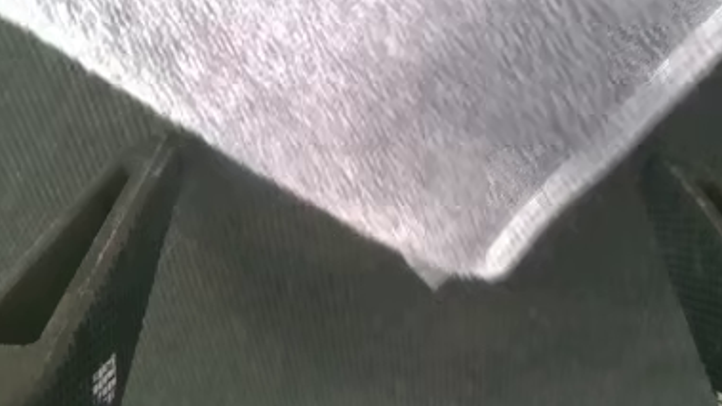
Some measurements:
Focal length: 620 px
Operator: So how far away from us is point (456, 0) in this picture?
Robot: 10.7 cm.
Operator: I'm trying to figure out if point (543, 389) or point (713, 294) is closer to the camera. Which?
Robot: Point (713, 294).
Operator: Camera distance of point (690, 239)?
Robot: 10.6 cm.
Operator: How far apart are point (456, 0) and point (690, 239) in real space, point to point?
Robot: 5.8 cm.
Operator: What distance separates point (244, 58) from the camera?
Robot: 11.2 cm.
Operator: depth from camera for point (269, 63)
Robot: 11.3 cm.
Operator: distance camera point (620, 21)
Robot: 10.8 cm.
